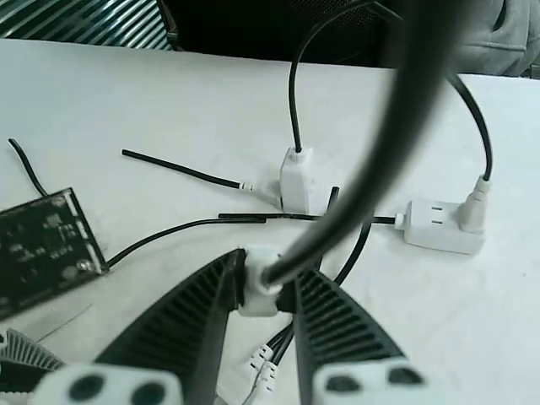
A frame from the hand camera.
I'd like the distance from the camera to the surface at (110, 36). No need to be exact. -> 32 in.
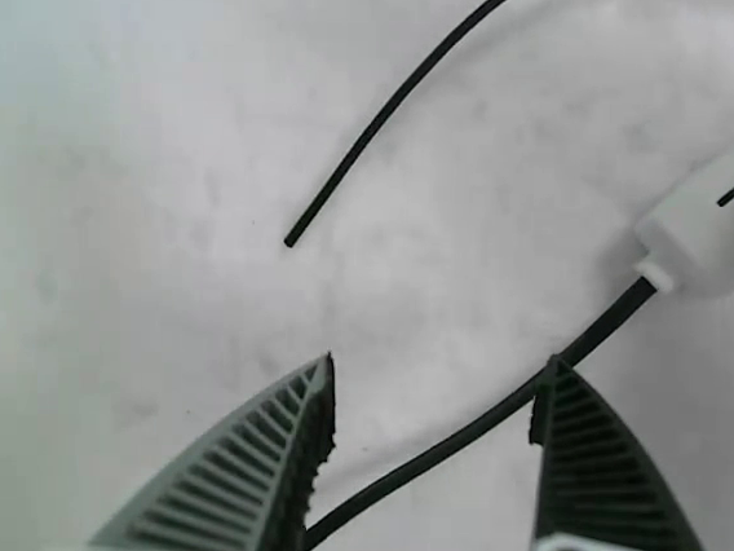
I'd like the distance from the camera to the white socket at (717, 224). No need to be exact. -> 6 in.
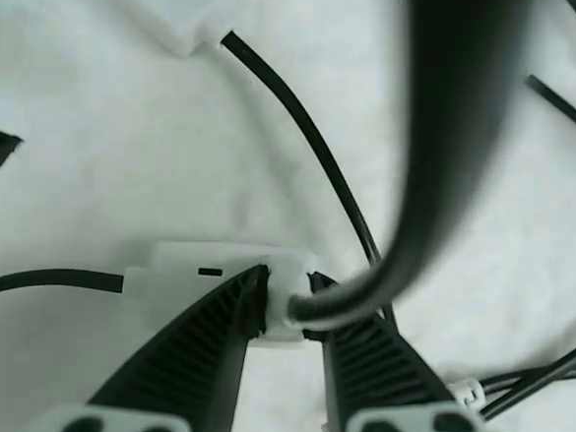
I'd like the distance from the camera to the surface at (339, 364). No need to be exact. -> 4 in.
